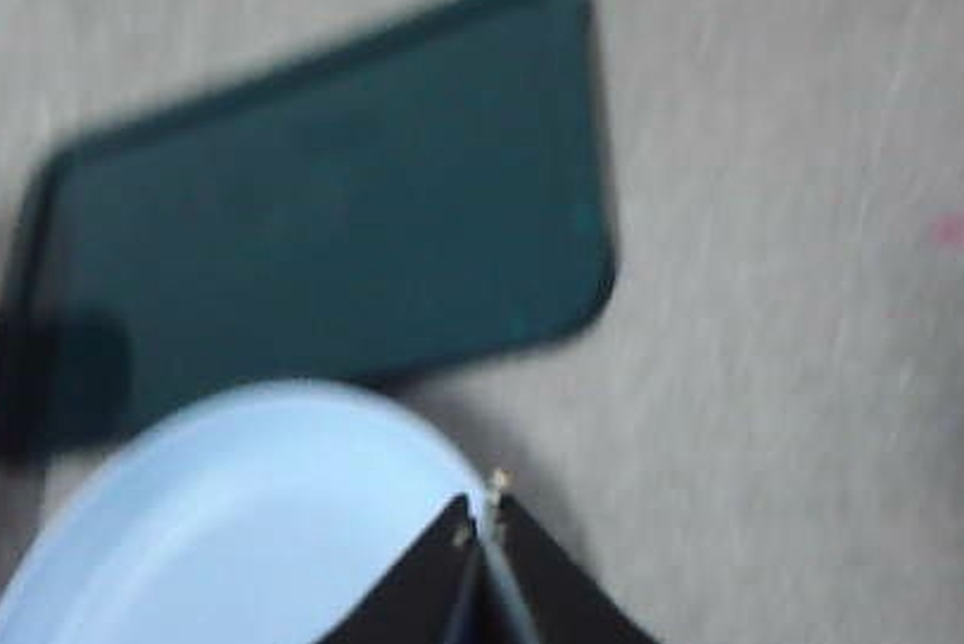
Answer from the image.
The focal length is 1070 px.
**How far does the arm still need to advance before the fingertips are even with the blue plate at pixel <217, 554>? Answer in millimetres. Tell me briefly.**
Around 190 mm forward.

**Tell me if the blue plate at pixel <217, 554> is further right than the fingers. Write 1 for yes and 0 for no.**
0

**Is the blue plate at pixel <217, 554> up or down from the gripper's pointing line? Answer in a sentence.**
Move the gripper down.

